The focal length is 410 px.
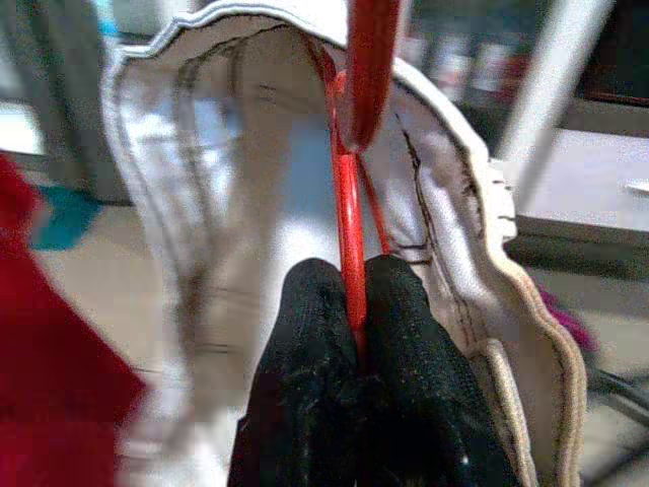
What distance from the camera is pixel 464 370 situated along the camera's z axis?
0.206 feet

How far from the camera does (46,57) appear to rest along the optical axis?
3.011ft

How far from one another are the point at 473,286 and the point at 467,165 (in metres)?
0.028

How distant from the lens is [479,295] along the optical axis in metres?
0.092

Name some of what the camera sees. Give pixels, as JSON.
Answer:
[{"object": "red hanger", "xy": [351, 214]}]

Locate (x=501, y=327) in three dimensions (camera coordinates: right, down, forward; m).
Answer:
(0.038, 0.019, 0.089)

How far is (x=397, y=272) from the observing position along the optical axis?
0.259 feet

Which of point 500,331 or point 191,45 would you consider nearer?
point 500,331

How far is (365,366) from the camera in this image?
2.68 inches

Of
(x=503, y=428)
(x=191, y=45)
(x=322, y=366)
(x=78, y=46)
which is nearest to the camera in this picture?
(x=322, y=366)

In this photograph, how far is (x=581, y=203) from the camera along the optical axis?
856 mm

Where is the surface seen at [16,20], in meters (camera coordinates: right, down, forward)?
(-0.655, -0.463, 0.876)

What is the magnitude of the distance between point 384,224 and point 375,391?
6.7cm

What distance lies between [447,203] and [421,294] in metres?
0.028

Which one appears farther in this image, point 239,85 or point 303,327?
point 239,85

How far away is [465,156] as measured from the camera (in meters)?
0.083

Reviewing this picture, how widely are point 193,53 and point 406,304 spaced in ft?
0.346

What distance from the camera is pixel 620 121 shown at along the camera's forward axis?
796 millimetres
